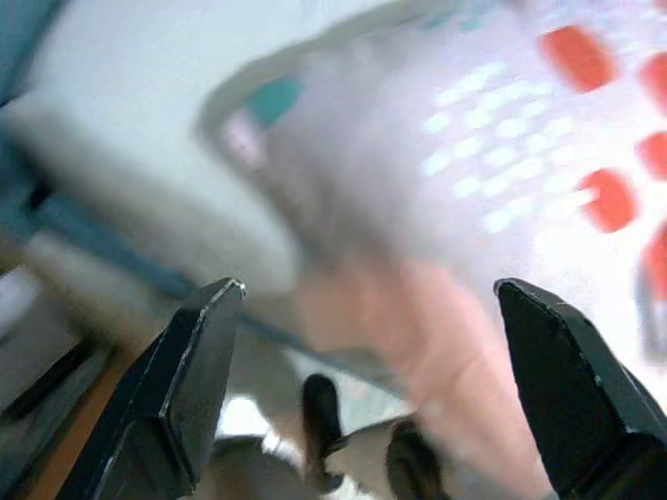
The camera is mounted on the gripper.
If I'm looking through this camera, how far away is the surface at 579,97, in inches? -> Close to 10.3 inches.
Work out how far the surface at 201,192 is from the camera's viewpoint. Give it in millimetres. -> Around 296 millimetres.
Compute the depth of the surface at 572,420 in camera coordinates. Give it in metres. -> About 0.077 metres.
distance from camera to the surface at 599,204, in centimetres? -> 24.6 centimetres, roughly.
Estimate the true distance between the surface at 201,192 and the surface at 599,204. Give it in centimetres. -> Roughly 25.4 centimetres in a straight line.
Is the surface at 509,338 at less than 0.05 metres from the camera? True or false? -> False
